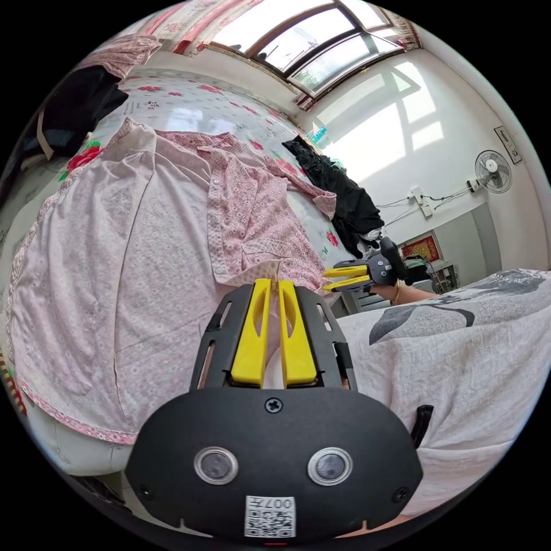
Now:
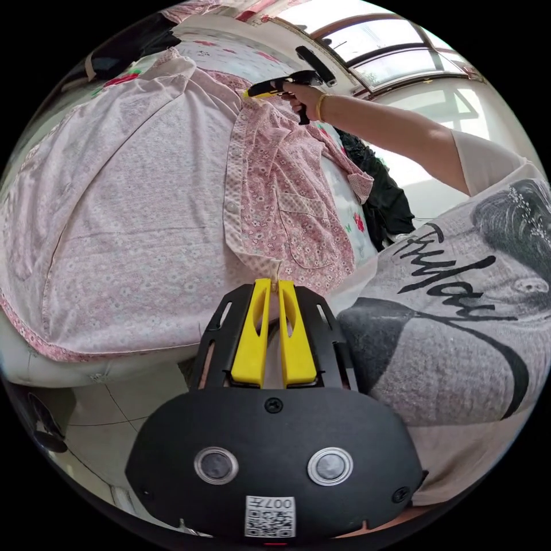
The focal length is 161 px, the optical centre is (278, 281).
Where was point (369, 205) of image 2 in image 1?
[337, 217]
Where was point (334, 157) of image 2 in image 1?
[298, 187]
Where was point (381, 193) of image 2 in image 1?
[345, 199]
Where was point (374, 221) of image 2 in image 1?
[344, 231]
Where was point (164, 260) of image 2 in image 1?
hidden
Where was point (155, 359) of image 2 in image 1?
hidden
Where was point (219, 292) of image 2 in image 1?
hidden
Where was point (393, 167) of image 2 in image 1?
[349, 164]
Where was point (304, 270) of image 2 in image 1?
hidden
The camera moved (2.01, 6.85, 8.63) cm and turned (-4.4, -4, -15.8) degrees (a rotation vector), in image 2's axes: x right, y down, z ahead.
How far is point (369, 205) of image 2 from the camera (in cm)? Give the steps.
Same point in image 1: (337, 217)
Lens distortion: too large to triangulate
Depth ~ 61.9 cm
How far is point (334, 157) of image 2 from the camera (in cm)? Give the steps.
Same point in image 1: (298, 187)
Lens distortion: too large to triangulate
Depth ~ 48.3 cm
